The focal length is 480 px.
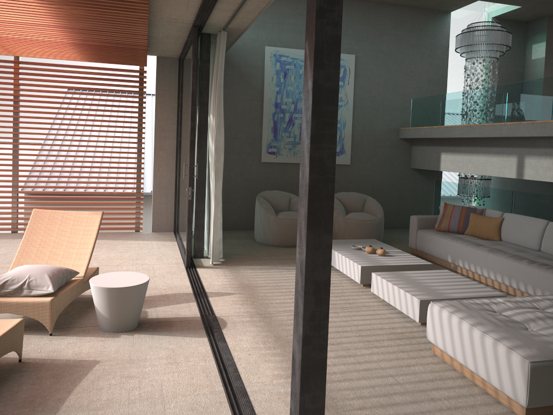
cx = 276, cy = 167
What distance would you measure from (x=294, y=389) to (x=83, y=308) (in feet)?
9.46

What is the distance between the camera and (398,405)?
2.86 meters

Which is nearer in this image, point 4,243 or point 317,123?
point 317,123

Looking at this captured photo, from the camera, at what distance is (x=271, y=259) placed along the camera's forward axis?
21.0 ft

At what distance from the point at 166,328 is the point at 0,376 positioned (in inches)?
48.8

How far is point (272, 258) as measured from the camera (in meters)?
6.50

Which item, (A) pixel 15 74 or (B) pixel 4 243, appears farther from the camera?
(A) pixel 15 74

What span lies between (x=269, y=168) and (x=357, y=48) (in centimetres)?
280

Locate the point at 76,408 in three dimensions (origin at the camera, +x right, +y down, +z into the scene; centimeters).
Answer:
(-114, 138, 273)

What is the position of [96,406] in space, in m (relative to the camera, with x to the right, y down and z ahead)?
(-1.04, 1.38, 2.76)

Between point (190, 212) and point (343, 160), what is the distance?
13.0ft

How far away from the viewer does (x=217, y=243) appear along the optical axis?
19.9 ft

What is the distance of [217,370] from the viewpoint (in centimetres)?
325

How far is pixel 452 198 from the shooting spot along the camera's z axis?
8906mm

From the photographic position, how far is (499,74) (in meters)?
9.81

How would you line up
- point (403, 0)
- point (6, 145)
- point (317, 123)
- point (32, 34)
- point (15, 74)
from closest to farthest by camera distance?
point (317, 123) < point (32, 34) < point (15, 74) < point (403, 0) < point (6, 145)

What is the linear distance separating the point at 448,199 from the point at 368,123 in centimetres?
207

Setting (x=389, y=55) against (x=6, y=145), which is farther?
(x=6, y=145)

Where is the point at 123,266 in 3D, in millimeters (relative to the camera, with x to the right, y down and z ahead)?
(-1874, 1212, 5863)

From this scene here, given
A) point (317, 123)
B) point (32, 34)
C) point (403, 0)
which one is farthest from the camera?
point (403, 0)

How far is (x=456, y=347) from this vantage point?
3.26m

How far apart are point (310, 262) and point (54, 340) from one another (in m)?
2.58

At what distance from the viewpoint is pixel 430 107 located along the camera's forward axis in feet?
28.3
